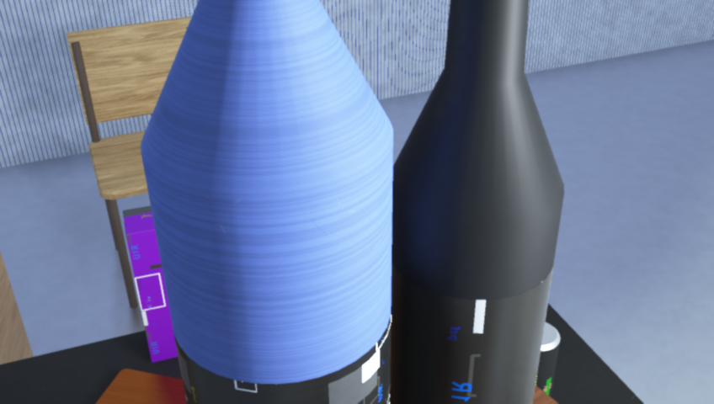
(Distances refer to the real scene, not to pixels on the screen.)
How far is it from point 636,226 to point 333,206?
2923mm

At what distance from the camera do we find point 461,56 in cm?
28.4

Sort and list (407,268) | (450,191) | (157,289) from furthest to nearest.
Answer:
(157,289)
(407,268)
(450,191)

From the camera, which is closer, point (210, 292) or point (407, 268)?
point (210, 292)

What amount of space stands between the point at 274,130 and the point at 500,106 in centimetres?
10.3

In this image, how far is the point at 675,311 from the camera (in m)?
2.48

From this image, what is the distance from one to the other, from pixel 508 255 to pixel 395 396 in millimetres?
110

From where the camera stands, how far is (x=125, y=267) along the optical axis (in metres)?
2.45

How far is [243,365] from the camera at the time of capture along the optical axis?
0.855 ft

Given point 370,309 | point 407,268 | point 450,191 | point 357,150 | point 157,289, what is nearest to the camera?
point 357,150

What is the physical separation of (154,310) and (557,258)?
6.735 ft

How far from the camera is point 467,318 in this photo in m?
0.32

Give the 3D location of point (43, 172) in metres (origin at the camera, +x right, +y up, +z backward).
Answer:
(-1.431, 0.133, -3.386)

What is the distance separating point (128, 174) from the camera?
2.40 m

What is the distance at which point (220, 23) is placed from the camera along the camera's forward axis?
0.22 m

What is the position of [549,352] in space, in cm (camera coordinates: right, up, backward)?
(21.7, -16.9, -83.6)

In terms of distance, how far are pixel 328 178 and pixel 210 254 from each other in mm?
47

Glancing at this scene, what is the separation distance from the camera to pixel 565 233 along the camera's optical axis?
2901 mm

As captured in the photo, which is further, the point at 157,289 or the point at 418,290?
the point at 157,289

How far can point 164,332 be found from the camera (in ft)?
3.25

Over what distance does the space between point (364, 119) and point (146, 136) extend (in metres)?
0.07

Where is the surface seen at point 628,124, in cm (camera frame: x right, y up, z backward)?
(137.3, 39.4, -375.1)
